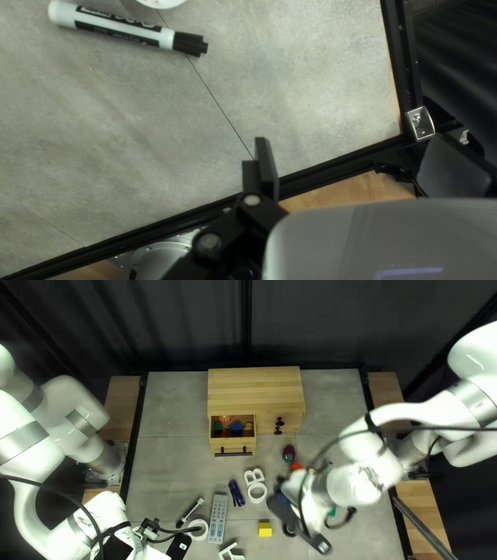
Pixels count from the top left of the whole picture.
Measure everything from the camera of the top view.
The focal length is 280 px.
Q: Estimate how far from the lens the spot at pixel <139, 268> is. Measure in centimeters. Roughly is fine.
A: around 40 centimetres
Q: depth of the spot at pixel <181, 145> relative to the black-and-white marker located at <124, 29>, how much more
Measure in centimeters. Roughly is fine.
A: around 9 centimetres
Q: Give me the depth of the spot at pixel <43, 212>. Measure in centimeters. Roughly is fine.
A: around 37 centimetres
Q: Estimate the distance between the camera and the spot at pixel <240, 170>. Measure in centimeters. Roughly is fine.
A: around 33 centimetres
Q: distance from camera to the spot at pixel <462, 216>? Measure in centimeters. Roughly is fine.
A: around 8 centimetres
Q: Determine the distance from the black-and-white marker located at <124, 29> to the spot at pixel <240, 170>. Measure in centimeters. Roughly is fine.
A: around 19 centimetres
